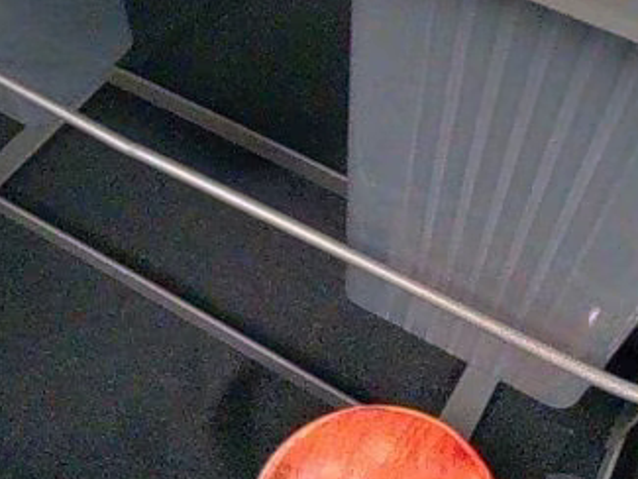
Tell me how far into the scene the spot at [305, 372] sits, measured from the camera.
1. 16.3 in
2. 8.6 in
2.
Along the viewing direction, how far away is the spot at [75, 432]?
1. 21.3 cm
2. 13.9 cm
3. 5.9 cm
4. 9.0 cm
1.
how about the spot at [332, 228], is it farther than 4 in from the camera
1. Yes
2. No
1.
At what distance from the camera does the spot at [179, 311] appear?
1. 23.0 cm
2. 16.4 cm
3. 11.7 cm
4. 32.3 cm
1.
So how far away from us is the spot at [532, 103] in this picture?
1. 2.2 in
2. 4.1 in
2.
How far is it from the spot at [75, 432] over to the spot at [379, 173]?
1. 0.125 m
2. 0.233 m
1.
